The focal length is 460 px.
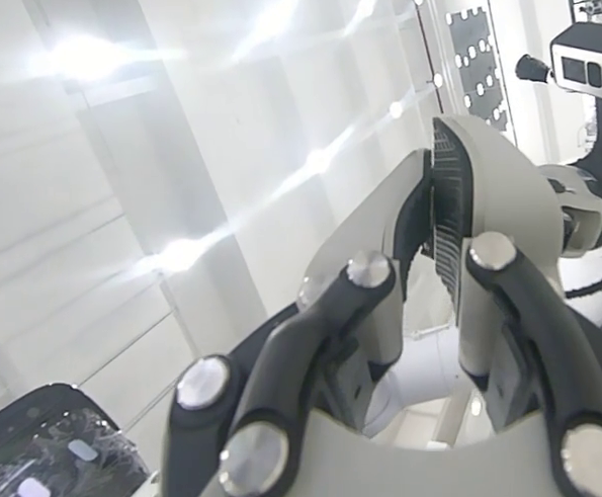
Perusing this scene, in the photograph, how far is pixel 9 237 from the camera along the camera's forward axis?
3.65 meters

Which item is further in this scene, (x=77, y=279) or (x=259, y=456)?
(x=77, y=279)

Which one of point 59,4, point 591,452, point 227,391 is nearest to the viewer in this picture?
point 591,452

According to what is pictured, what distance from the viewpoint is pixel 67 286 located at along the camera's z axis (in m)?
3.97

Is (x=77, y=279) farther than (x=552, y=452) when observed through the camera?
Yes

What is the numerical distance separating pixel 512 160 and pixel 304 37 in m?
5.99

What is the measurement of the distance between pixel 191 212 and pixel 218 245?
407 mm

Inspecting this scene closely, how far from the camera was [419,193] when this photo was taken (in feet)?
0.41

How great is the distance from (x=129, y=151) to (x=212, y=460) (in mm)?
4640

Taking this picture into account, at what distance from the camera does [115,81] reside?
4155 millimetres

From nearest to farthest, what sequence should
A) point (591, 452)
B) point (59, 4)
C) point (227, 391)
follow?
point (591, 452)
point (227, 391)
point (59, 4)

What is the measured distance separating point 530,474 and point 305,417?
0.04 metres

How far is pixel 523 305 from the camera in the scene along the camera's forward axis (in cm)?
8.7

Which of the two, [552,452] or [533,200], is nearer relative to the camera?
[552,452]

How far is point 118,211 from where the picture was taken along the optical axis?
4216 millimetres

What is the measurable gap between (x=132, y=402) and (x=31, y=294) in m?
1.23

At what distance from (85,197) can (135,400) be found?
168.1 cm

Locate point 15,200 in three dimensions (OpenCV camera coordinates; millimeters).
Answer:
(-1777, -395, 3650)

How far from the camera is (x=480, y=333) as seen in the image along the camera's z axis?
10.2cm

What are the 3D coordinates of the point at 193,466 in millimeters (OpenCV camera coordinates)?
(-14, 32, 89)

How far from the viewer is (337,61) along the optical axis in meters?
5.93

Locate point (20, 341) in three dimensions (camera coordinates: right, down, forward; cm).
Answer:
(-168.1, 50.0, 378.4)

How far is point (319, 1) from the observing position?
5.58 meters
